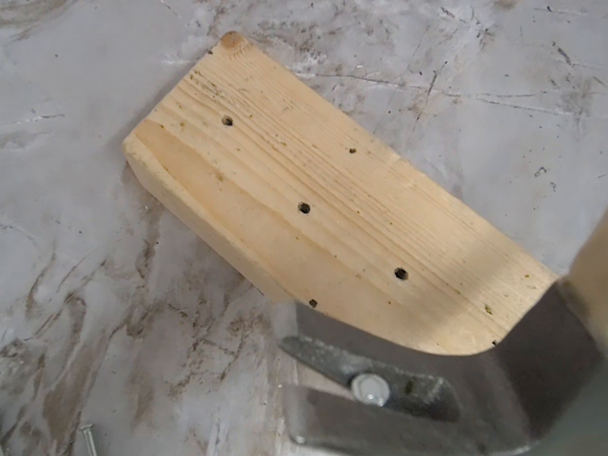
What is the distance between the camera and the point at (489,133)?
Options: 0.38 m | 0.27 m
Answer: 0.27 m
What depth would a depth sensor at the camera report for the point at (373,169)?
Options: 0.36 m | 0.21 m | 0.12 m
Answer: 0.21 m
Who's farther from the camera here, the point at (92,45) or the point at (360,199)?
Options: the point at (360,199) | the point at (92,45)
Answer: the point at (92,45)
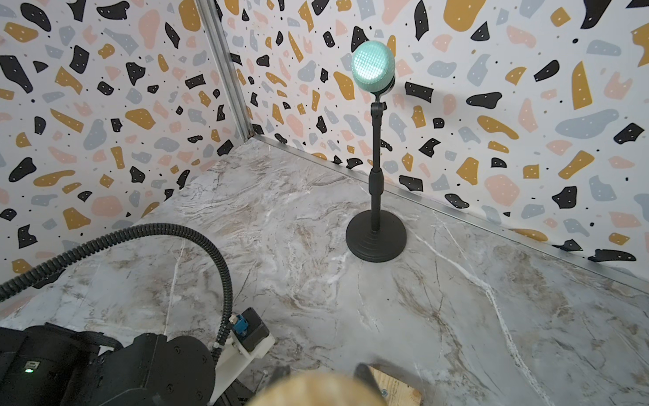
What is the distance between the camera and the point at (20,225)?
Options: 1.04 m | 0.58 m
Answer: 0.58 m
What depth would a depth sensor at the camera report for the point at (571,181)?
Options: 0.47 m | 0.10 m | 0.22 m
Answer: 0.47 m
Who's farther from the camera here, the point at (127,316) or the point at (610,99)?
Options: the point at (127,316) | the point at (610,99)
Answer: the point at (127,316)
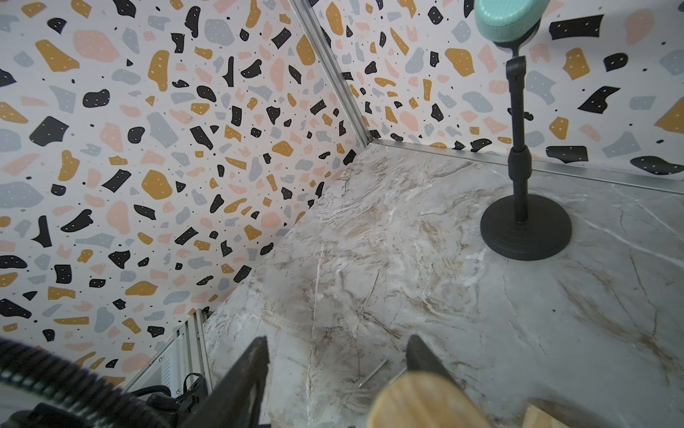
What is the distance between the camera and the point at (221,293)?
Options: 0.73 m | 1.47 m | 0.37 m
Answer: 0.73 m
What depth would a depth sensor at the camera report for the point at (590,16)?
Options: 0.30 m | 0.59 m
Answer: 0.30 m
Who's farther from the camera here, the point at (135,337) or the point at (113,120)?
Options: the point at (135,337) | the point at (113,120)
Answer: the point at (135,337)
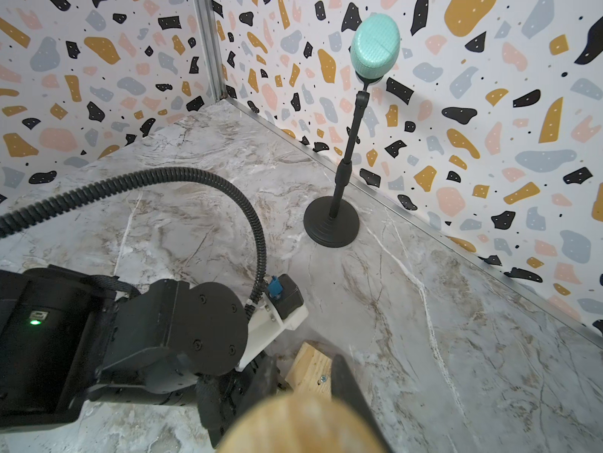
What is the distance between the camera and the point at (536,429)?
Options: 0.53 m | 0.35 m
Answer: 0.35 m
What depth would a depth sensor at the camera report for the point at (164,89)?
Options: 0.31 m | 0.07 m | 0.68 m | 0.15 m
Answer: 0.68 m
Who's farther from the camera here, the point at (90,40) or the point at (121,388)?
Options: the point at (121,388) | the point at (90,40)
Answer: the point at (90,40)
